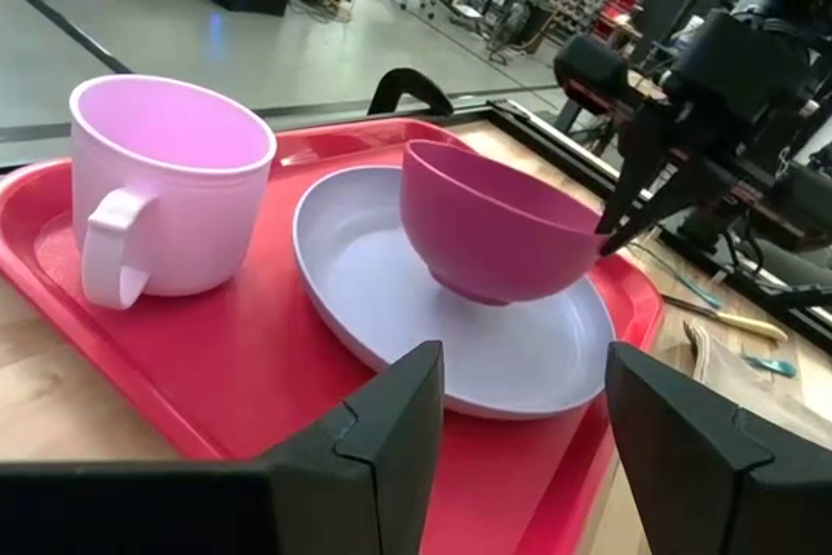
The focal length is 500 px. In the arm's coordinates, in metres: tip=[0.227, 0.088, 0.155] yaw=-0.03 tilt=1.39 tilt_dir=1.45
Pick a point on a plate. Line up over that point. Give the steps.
Plate: pixel (523, 347)
Where the gripper would land: below the picture
Offset right in the picture ≈ 0.086 m
Offset up in the picture ≈ 0.213 m
Picture right, in the arm's axes = (cos(yaw), sin(yaw)) = (cos(-0.03), sin(-0.03)) = (1.000, -0.030)
Picture up, in the arm's axes = (-sin(yaw), cos(yaw)) = (0.030, 1.000)
Move = offset right × picture right + offset up × picture up = 0.086 × (1.000, -0.030) + 0.213 × (0.030, 1.000) = (0.092, 0.210) m
New position = tip + move = (0.227, 0.088) + (0.092, 0.210) = (0.319, 0.298) m
Distance to move = √(0.092² + 0.210²) = 0.229 m
Lined up already (within 0.02 m)? 0.229 ≥ 0.02, so no
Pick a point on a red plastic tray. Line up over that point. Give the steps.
Red plastic tray: pixel (228, 363)
Where the gripper would land: below the picture
Offset right in the picture ≈ -0.092 m
Offset up in the picture ≈ 0.117 m
Picture right, in the arm's axes = (cos(yaw), sin(yaw)) = (cos(-0.03), sin(-0.03)) = (1.000, -0.030)
Picture up, in the arm's axes = (-sin(yaw), cos(yaw)) = (0.030, 1.000)
Move = offset right × picture right + offset up × picture up = -0.092 × (1.000, -0.030) + 0.117 × (0.030, 1.000) = (-0.088, 0.120) m
New position = tip + move = (0.227, 0.088) + (-0.088, 0.120) = (0.139, 0.208) m
Distance to move = √((-0.088)² + 0.120²) = 0.149 m
Lined up already (within 0.02 m)? 0.149 ≥ 0.02, so no
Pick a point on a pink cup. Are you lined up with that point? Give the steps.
Pink cup: pixel (173, 147)
Where the gripper would land: below the picture
Offset right in the picture ≈ -0.168 m
Offset up in the picture ≈ 0.195 m
Picture right, in the arm's axes = (cos(yaw), sin(yaw)) = (cos(-0.03), sin(-0.03)) = (1.000, -0.030)
Picture up, in the arm's axes = (-sin(yaw), cos(yaw)) = (0.030, 1.000)
Move = offset right × picture right + offset up × picture up = -0.168 × (1.000, -0.030) + 0.195 × (0.030, 1.000) = (-0.162, 0.200) m
New position = tip + move = (0.227, 0.088) + (-0.162, 0.200) = (0.065, 0.288) m
Distance to move = √((-0.162)² + 0.200²) = 0.257 m
Lined up (within 0.02 m)? 0.257 ≥ 0.02, so no
